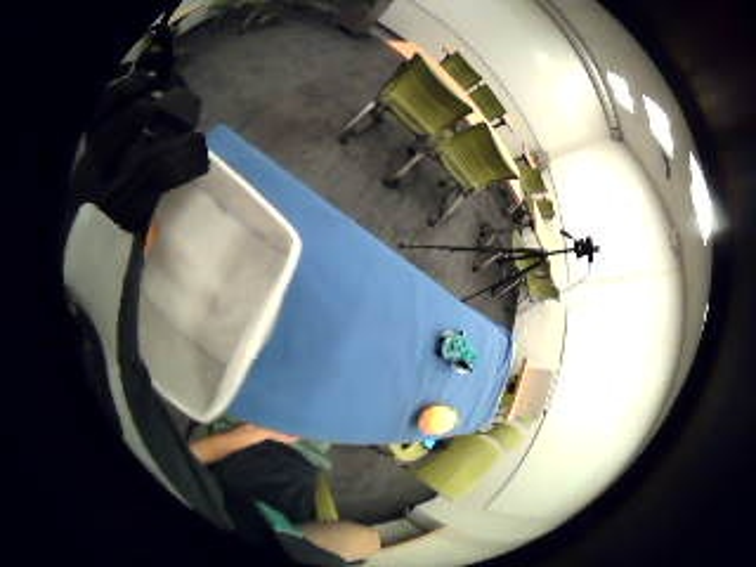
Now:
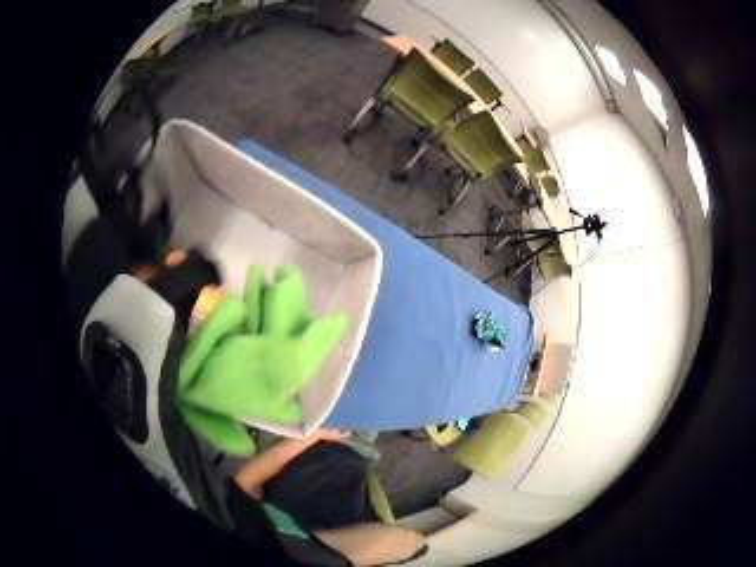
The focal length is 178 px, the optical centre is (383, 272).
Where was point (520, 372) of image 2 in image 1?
[493, 395]
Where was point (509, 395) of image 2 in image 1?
[479, 415]
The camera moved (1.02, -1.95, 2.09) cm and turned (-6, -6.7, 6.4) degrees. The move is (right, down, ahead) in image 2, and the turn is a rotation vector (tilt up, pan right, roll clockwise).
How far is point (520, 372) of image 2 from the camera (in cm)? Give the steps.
In image 1: (493, 395)
Lens distortion: too large to triangulate
Depth ~ 61.8 cm
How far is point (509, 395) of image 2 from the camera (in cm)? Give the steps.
In image 1: (479, 415)
Lens distortion: too large to triangulate
Depth ~ 57.5 cm
